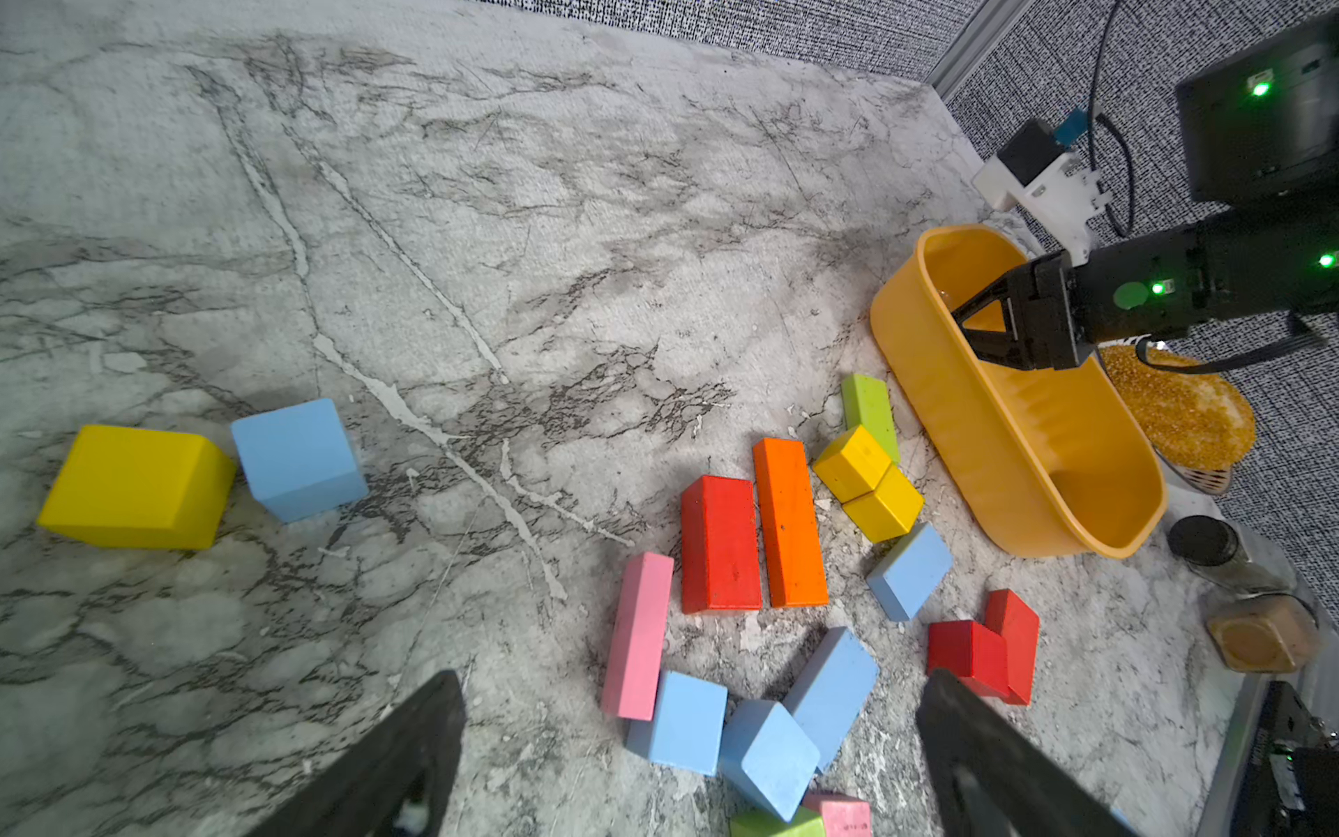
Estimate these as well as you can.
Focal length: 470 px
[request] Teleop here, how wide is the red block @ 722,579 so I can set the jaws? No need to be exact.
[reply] approximately 4 centimeters
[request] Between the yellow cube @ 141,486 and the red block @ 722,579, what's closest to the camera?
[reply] the yellow cube
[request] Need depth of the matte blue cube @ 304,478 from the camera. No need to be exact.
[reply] approximately 16 centimeters
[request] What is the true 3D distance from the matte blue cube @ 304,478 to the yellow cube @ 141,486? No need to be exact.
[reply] approximately 4 centimeters
